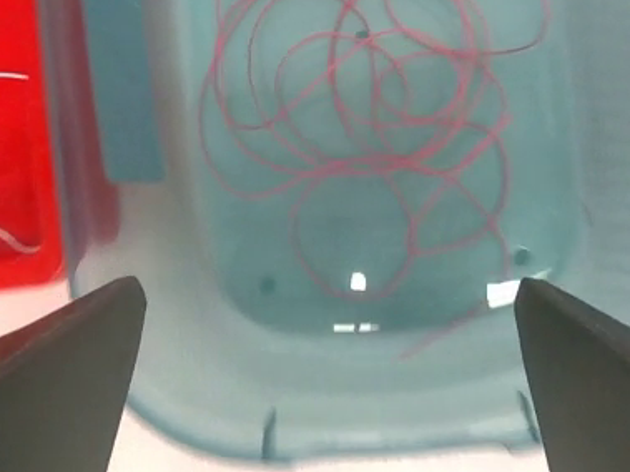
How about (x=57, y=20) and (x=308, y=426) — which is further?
(x=57, y=20)

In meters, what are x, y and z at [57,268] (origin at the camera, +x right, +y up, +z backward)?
(-0.108, -0.013, -0.273)

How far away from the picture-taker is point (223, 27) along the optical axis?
1.138 feet

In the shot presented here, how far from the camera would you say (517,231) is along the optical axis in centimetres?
31.9

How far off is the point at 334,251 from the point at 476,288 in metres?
0.074

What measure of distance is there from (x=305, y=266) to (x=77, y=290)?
0.116 m

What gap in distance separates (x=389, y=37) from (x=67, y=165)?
17.0 centimetres

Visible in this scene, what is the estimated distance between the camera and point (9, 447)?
9.2cm

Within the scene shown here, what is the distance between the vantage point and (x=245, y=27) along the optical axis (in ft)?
1.131

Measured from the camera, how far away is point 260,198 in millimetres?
342

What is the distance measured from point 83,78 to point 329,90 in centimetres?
12.1

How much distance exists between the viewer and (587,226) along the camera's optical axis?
312mm

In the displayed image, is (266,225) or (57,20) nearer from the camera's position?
(57,20)

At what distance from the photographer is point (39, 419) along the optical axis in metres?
0.101

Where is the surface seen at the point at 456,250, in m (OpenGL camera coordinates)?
(0.071, -0.007, -0.324)

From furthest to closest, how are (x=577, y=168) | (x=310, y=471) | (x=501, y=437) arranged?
1. (x=310, y=471)
2. (x=577, y=168)
3. (x=501, y=437)

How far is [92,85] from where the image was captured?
286 mm

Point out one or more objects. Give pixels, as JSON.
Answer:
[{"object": "dark red cables", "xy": [361, 37]}, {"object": "teal bin", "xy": [296, 404]}]
